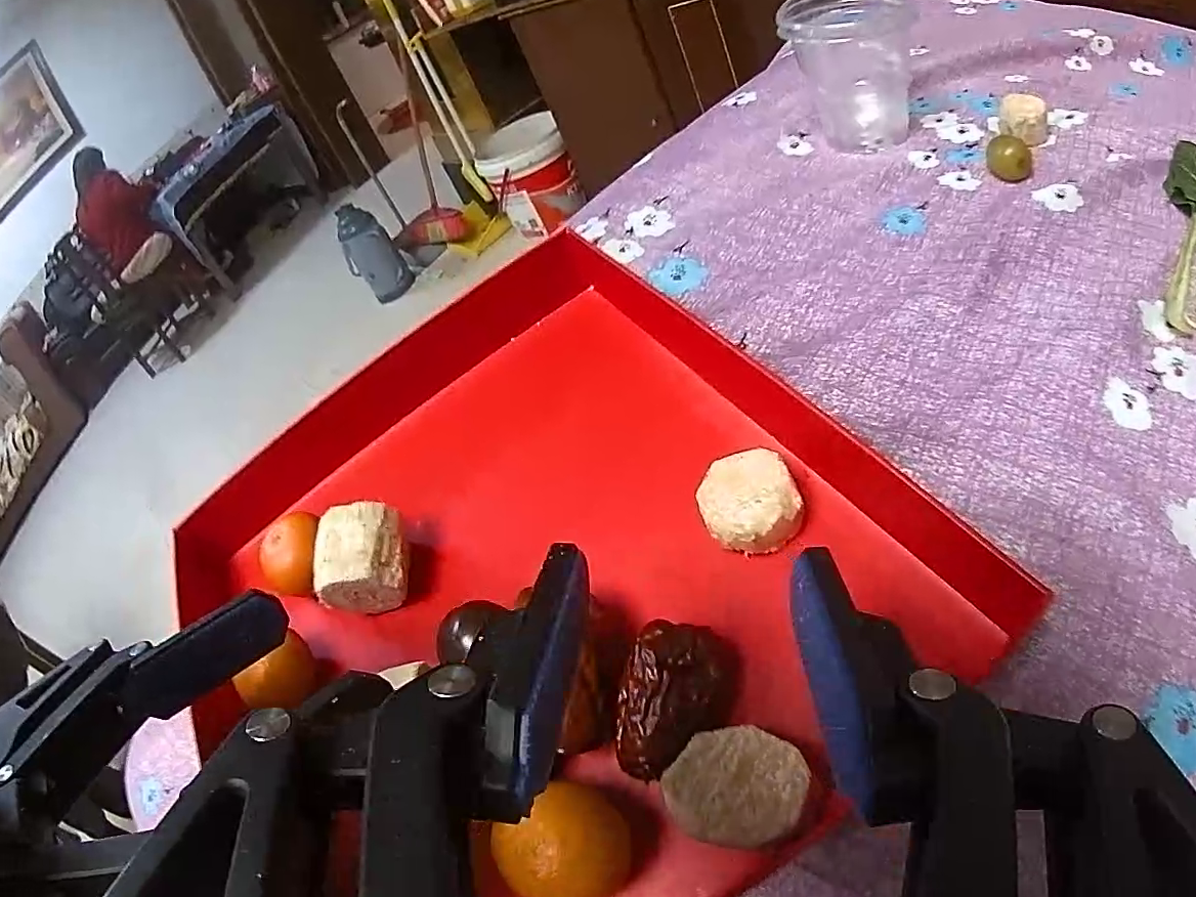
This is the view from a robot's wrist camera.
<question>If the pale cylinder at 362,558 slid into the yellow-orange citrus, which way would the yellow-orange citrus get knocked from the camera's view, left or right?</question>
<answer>right</answer>
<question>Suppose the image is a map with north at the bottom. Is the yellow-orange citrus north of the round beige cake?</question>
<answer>yes</answer>
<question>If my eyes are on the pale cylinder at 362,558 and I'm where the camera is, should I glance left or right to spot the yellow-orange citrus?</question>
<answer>right</answer>
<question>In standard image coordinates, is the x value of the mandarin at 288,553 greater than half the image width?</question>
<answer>no</answer>
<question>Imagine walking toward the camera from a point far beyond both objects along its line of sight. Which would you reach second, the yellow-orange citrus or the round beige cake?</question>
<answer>the yellow-orange citrus</answer>
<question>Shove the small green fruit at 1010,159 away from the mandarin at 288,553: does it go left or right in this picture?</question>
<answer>right</answer>
